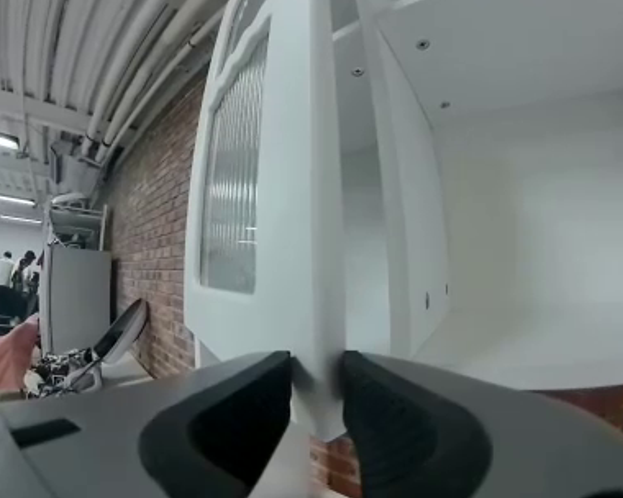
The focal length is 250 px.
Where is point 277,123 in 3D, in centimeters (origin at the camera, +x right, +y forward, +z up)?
(-1.9, 12.9, 7.1)

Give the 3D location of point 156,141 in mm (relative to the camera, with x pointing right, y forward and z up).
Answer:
(-1115, 1507, 756)

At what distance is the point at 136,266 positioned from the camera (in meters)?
1.48

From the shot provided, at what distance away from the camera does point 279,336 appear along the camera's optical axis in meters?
0.12

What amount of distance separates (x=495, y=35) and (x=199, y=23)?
4.770 feet

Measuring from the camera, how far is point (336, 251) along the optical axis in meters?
0.12

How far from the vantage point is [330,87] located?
11.9 centimetres

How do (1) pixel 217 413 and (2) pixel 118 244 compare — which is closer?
(1) pixel 217 413

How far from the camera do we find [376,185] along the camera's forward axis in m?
0.43

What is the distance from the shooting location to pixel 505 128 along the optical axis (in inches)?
11.98

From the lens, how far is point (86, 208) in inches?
80.50

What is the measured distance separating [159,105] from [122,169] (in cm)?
106.3

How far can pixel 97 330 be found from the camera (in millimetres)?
1654

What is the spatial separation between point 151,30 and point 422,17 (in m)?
1.99

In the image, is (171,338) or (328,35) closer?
(328,35)

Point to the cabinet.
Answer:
(556, 226)

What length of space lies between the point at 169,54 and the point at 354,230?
1.57m

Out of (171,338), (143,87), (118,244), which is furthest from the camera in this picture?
(118,244)
